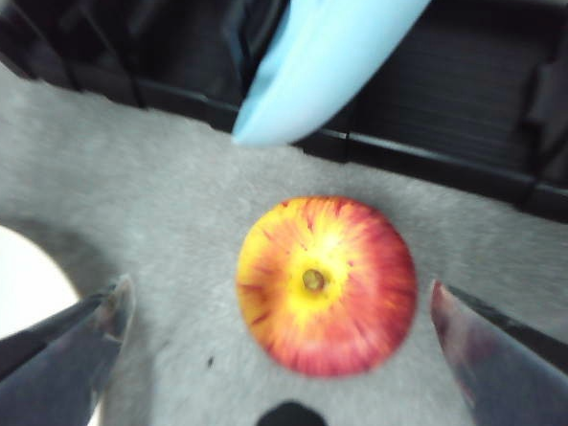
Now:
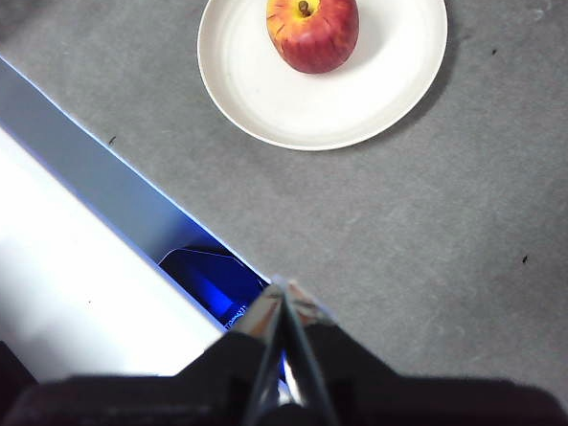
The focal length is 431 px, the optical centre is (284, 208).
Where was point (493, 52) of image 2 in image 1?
[209, 363]
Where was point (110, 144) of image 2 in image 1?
out of view
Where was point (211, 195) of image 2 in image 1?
out of view
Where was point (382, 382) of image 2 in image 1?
on the gripper
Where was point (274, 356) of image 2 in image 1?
on the gripper
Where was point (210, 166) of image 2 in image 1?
out of view
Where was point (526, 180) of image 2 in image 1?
out of view
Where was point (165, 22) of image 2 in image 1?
out of view
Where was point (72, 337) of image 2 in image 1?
out of view
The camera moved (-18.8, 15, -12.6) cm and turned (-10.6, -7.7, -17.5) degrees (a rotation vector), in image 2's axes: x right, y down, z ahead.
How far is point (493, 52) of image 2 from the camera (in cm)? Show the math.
Same point in image 1: (209, 363)
Lens distortion: small
Corrected for the turn = (209, 363) rotated by (10.6, 7.7, 17.5) degrees = (240, 258)
Disparity in x = 240 - 493 = -253 px
Pixels from centre = 240 - 284 = -44 px
Depth = (focal length * move right - pixels from centre * move ahead) / disparity = (431 * (-18.8) - (-44) * (-12.6)) / (-253) = (-8102.8 - 554.4) / (-253) = -8657.2 / (-253) = 34.2 cm
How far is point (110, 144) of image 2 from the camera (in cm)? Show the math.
Same point in image 1: out of view, so can't triangulate
Depth ≈ 38.5 cm
